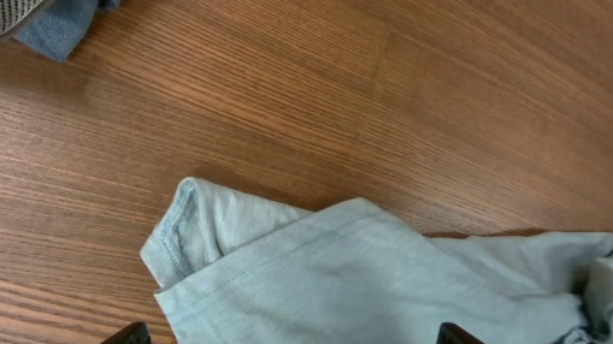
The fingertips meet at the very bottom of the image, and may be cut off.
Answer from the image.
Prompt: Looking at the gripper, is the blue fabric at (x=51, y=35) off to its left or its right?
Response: Confirmed: left.

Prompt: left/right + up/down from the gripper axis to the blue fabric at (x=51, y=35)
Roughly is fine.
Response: The gripper should go 12 centimetres left and 6 centimetres up.

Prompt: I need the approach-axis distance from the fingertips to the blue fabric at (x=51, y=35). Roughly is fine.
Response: I'd say 13 centimetres.

